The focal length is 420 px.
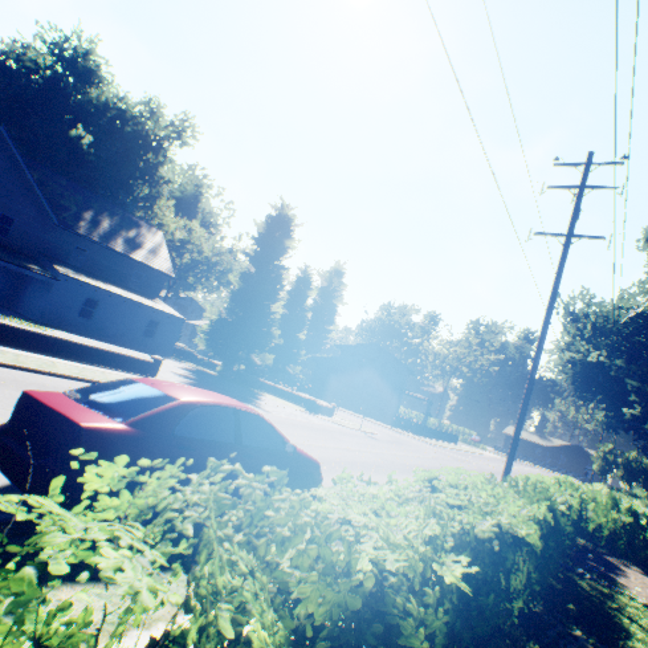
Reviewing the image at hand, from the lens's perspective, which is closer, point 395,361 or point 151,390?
point 151,390

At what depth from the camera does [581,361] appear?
102ft

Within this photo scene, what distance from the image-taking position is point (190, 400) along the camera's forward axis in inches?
223

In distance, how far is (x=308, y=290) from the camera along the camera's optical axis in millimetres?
57153

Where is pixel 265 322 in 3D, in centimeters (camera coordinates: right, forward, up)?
(-465, 3541, 12)

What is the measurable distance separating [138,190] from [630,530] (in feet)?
176

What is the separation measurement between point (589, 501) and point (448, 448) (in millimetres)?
28180

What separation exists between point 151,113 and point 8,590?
6188 centimetres

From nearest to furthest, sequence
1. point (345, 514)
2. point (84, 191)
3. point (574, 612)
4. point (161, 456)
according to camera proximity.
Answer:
1. point (345, 514)
2. point (161, 456)
3. point (574, 612)
4. point (84, 191)

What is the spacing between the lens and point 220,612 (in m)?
1.13

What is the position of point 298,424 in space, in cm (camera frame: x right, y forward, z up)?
(-111, 2038, -477)

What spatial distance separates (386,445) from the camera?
78.8ft

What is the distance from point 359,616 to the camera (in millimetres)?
1638

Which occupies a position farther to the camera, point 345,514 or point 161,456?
point 161,456

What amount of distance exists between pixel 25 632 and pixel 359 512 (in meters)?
1.44

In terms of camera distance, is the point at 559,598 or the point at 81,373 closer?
the point at 559,598

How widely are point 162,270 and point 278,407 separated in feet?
70.7

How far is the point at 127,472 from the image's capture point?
6.10ft

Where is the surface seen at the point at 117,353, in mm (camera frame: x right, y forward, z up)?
(-8239, 17893, -1164)

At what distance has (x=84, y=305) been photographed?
31.5 metres

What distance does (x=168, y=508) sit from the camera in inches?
78.5

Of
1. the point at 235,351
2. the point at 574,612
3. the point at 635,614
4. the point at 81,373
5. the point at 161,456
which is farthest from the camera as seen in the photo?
the point at 235,351

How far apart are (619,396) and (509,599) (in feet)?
101
